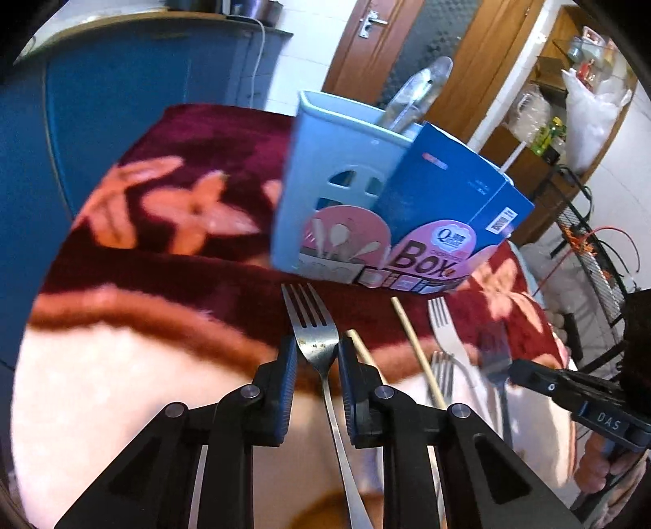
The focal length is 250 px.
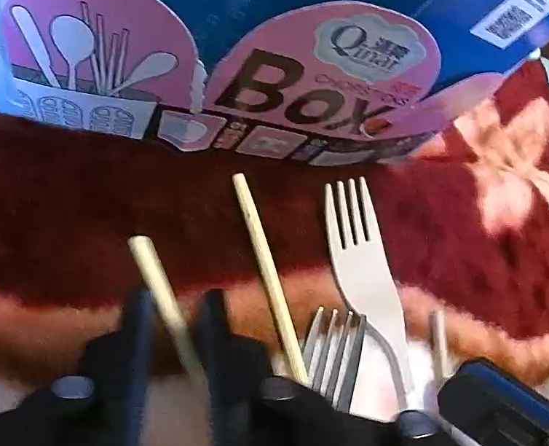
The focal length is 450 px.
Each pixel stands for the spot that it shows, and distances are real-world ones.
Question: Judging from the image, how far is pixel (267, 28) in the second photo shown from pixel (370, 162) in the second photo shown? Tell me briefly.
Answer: Roughly 97mm.

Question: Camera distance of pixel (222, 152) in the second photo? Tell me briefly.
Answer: Looks like 148mm.

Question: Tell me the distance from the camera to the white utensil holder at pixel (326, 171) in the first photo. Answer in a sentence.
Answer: That's 116mm.

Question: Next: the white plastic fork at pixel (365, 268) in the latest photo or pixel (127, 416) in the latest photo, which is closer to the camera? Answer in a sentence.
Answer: Pixel (127, 416) in the latest photo is nearer.

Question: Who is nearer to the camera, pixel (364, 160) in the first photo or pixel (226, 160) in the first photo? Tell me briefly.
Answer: Going with pixel (364, 160) in the first photo.

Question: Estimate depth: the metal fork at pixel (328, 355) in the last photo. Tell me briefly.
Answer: 142mm or so.

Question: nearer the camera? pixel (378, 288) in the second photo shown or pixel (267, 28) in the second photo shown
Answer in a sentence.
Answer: That's pixel (267, 28) in the second photo shown.

